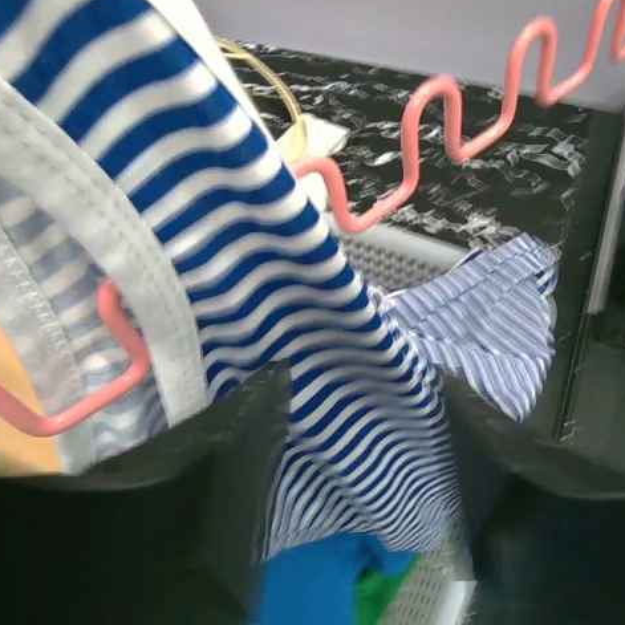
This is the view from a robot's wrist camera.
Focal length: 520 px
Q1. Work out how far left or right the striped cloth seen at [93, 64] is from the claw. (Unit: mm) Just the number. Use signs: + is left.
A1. +48

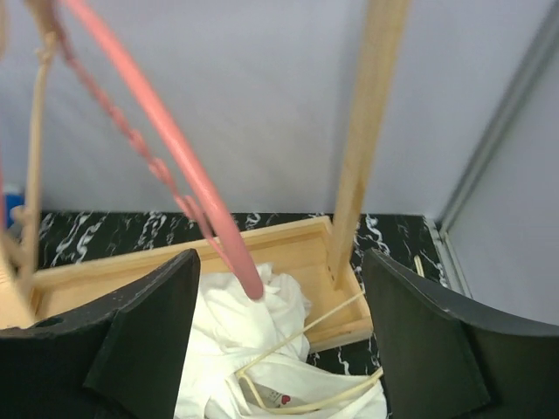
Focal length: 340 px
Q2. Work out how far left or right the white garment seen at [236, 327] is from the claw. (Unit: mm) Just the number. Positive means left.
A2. +64

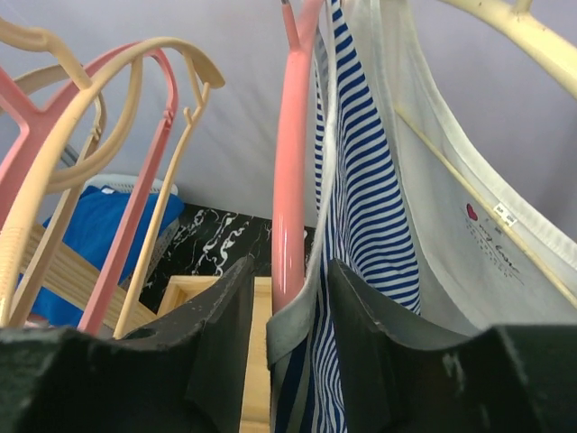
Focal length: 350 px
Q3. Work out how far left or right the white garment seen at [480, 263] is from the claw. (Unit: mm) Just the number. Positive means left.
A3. -144

